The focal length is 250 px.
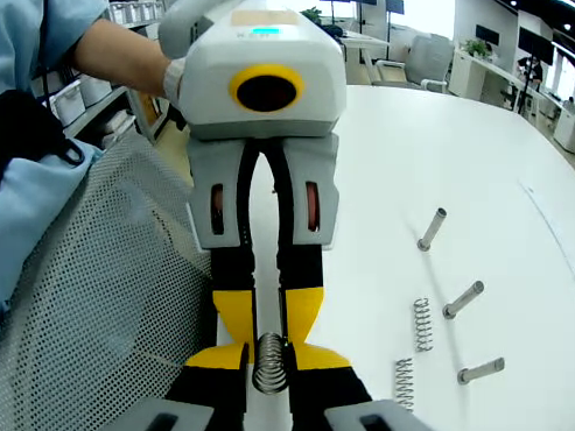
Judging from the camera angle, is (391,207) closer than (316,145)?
No

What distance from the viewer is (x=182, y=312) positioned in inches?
9.12

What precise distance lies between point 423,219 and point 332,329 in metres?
0.189

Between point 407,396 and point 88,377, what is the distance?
260 mm

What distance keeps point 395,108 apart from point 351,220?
16.08 inches

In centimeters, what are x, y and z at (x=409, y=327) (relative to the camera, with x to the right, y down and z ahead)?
(12.1, 10.7, 19.9)

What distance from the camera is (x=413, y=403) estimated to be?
14.5cm

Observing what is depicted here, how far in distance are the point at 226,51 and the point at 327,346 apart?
221 millimetres

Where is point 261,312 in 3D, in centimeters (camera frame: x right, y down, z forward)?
(-2.4, 9.3, 22.0)

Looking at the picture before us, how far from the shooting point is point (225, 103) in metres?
0.091

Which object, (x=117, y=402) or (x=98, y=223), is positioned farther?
(x=98, y=223)

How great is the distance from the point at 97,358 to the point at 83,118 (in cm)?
157.2

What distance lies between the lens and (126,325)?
0.163 m

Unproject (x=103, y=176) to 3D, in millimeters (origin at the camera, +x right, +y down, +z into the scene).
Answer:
(-173, -40, 182)

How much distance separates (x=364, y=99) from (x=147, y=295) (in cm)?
62.5

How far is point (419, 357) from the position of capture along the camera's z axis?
17.7 cm

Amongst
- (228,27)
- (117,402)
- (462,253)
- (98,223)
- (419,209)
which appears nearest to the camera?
(228,27)

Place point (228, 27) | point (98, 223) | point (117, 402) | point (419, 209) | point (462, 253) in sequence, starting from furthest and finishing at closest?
point (419, 209)
point (462, 253)
point (98, 223)
point (117, 402)
point (228, 27)

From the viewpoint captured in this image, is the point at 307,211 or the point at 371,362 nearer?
the point at 307,211

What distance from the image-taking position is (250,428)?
144mm

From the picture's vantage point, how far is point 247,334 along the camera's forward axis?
0.385ft

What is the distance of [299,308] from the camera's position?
0.121 metres

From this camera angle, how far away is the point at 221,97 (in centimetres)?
8.8
